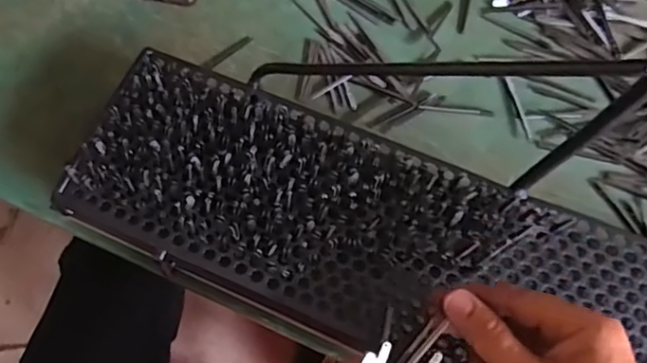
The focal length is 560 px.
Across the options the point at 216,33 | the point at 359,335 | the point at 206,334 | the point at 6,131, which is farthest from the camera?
the point at 206,334

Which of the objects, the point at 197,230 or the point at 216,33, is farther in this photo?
the point at 216,33

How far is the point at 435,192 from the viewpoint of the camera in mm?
398

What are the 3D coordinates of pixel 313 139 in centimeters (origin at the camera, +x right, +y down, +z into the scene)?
(-0.9, -3.0, 39.7)

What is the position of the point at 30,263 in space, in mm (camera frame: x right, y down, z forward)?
(-566, 161, 1021)

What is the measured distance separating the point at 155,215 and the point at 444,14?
1.122ft

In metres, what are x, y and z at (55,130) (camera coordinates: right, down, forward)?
(-0.239, -0.045, 0.469)

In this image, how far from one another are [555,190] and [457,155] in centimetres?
8.0

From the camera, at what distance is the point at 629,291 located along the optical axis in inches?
15.82

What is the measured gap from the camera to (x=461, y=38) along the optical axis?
54.3 centimetres

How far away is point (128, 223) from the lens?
1.238 ft

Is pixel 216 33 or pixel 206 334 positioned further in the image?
pixel 206 334

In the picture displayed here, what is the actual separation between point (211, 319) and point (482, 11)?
2.274 feet

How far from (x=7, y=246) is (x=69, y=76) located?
69.6 cm

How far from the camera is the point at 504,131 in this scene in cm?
51.5

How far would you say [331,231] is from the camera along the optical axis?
381 millimetres

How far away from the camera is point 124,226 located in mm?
377

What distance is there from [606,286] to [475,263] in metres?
0.085

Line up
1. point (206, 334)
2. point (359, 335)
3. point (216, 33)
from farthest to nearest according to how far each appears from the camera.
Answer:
point (206, 334) > point (216, 33) > point (359, 335)

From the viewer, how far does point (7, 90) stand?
18.64 inches

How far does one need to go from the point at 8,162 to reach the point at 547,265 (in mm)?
427

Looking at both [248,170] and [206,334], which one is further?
[206,334]

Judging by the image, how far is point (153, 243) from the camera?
0.373 meters
